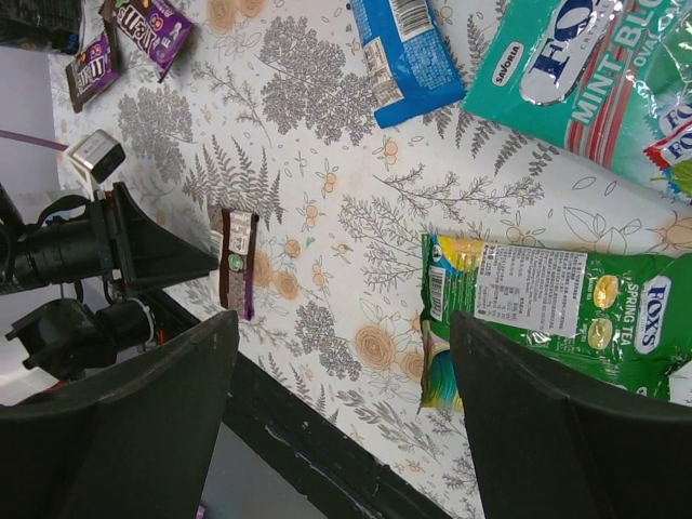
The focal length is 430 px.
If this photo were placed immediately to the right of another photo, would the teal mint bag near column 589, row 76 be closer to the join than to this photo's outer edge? no
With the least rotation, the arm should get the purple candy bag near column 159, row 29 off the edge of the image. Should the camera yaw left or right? right
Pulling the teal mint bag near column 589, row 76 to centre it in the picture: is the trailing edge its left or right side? right
